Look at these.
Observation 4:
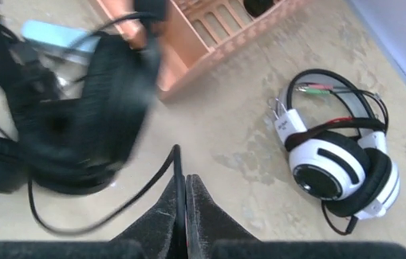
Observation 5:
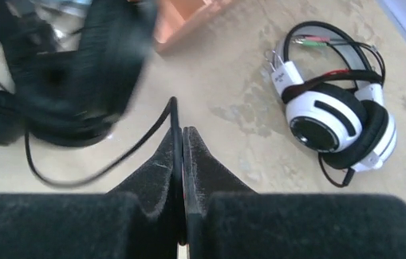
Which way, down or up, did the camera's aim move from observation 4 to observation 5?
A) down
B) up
A
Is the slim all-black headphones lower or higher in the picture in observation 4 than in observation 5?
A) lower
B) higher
A
